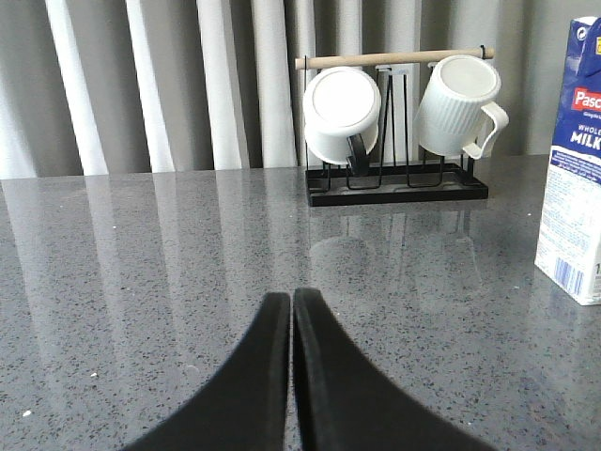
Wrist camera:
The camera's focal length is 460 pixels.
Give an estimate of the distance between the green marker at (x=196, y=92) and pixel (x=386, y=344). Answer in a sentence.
I can't spot any green marker.
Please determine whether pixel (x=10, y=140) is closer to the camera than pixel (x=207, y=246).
no
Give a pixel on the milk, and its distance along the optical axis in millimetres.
(x=575, y=160), 347mm
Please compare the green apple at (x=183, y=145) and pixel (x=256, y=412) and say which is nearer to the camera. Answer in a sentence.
I can't spot any green apple.
